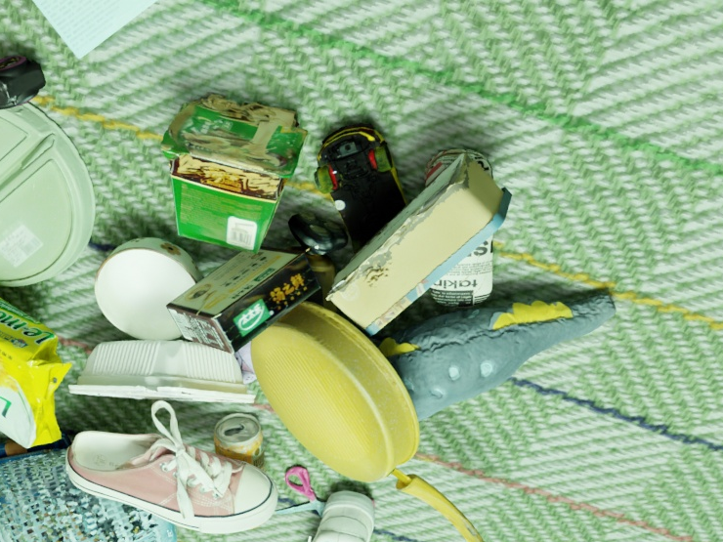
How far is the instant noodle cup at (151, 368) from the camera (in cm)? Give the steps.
Edges: (69, 386), (254, 395)
Physical span ≈ 19.8 cm
Span in the image = √((254 - 69)² + (395 - 386)²) = 185 px
Focal length ≈ 900 px
Distance from the camera = focal length · physical span / span in the image = 900 · 19.8 / 185 = 96.3 cm
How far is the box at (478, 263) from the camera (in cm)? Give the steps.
Edges: (457, 149), (461, 306)
Physical span ≈ 14.9 cm
Span in the image = √((461 - 457)² + (306 - 149)²) = 157 px
Distance from the camera = focal length · physical span / span in the image = 900 · 14.9 / 157 = 85.4 cm
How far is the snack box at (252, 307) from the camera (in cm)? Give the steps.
Edges: (187, 338), (304, 253)
Physical span ≈ 13.7 cm
Span in the image = √((304 - 187)² + (338 - 253)²) = 145 px
Distance from the camera = focal length · physical span / span in the image = 900 · 13.7 / 145 = 85.0 cm
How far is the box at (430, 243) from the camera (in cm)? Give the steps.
Edges: (348, 318), (492, 177)
Physical span ≈ 17.9 cm
Span in the image = √((492 - 348)² + (318 - 177)²) = 202 px
Distance from the camera = focal length · physical span / span in the image = 900 · 17.9 / 202 = 79.8 cm
